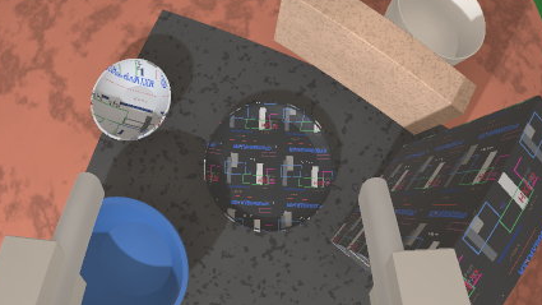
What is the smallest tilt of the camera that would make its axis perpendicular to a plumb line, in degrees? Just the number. 82
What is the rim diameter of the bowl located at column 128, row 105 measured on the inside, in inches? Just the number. 3
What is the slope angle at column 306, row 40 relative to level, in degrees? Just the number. 90
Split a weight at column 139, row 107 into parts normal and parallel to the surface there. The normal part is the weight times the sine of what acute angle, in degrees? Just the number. 90
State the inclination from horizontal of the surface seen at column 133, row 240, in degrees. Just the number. 0
